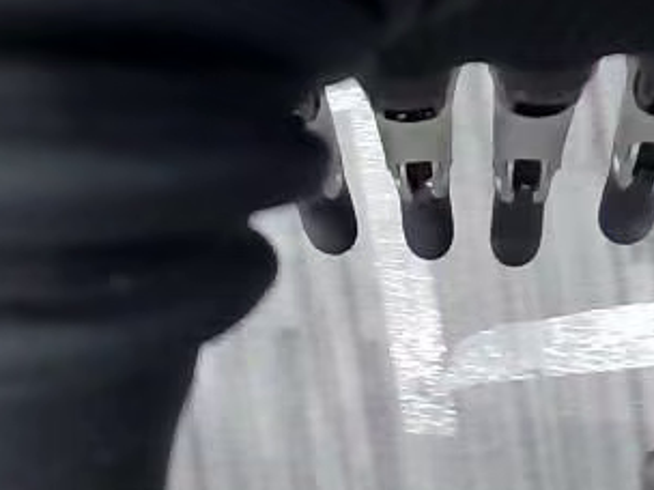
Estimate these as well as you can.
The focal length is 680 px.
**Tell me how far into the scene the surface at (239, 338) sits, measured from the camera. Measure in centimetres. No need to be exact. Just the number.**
75

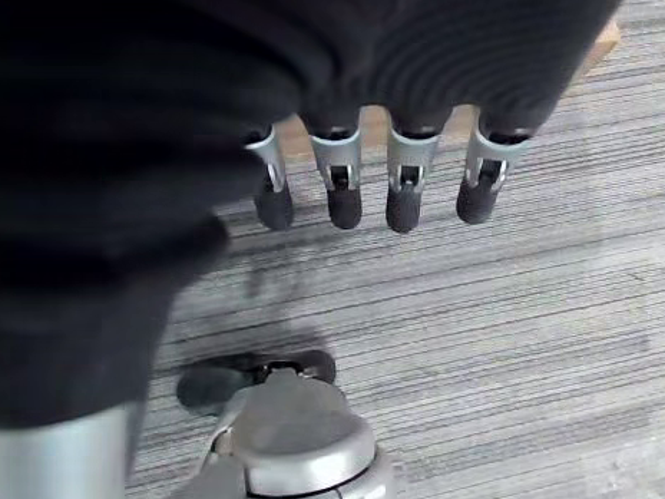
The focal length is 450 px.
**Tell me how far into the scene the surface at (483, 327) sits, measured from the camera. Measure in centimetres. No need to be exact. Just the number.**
55

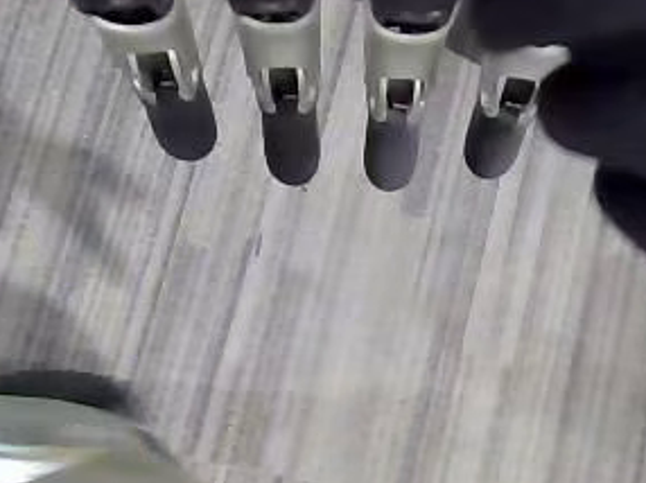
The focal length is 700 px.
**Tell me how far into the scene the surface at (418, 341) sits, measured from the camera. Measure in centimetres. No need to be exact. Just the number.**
68

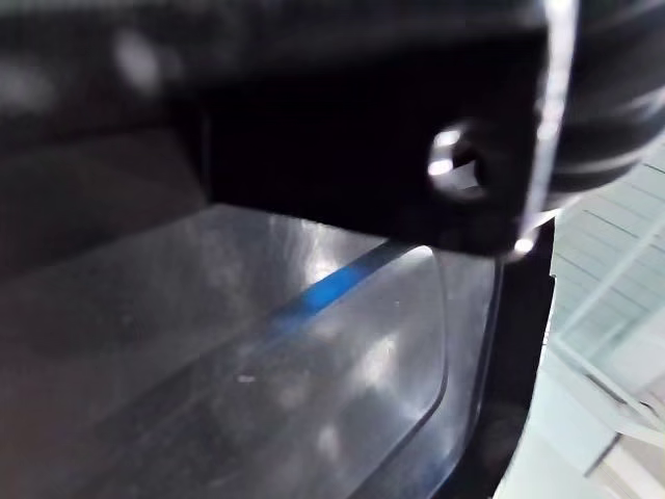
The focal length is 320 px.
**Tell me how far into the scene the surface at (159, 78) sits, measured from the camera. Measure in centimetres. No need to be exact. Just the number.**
6

